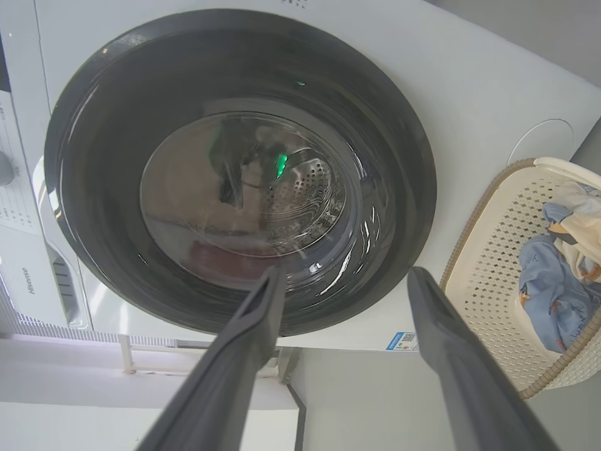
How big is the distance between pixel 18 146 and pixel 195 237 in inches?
8.89

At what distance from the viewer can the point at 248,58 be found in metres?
0.30

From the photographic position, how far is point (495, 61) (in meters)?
0.34

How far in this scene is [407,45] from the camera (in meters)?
0.33

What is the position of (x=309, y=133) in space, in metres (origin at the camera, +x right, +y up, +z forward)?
(0.012, 0.117, 0.398)

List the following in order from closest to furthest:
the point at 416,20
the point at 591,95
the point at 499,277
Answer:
the point at 416,20
the point at 591,95
the point at 499,277

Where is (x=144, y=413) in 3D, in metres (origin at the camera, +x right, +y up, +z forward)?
(-0.705, -0.853, 1.460)

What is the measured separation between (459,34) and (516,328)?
1.455 ft

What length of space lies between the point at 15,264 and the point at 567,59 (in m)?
0.94

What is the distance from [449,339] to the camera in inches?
2.79

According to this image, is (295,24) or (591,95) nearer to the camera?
(295,24)

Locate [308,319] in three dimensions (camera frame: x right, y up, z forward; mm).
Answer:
(15, -159, 524)

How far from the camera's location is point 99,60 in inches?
11.58

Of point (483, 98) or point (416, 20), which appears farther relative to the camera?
point (483, 98)

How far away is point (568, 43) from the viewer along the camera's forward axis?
0.47 meters

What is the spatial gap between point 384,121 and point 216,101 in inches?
7.24

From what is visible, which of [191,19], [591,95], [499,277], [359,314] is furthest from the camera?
[359,314]

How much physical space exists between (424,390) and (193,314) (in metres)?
0.54

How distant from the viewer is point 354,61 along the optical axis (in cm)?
29.1

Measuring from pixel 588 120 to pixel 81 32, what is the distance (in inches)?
24.33

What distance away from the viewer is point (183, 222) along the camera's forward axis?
46.3 cm

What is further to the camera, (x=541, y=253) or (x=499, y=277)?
(x=499, y=277)

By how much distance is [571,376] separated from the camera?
0.30m
